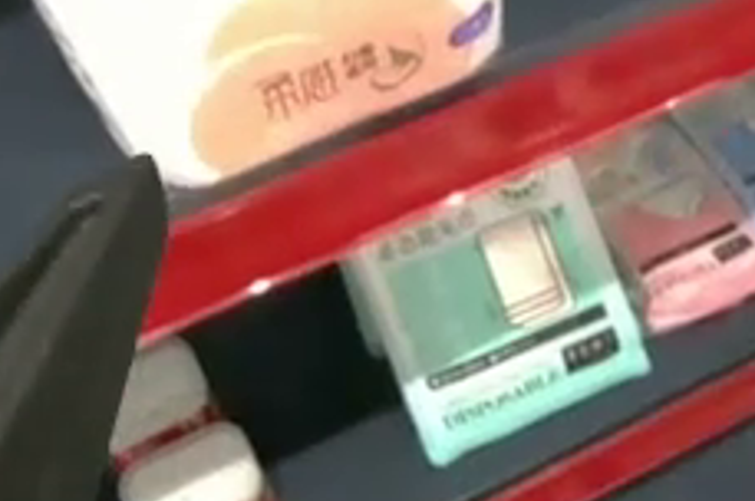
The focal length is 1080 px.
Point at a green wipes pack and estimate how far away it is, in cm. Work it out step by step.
Location: (486, 288)
Edge pixels: (390, 361), (608, 260)
Size in pixels = sqrt((608 - 390)**2 + (361 - 260)**2) = 240 px
Real size ~ 17.4 cm
Depth = focal length * real size / size in pixels = 1080 * 17.4 / 240 = 78.3 cm
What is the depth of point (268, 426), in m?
0.777
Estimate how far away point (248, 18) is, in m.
0.353
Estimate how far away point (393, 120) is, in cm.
41.9
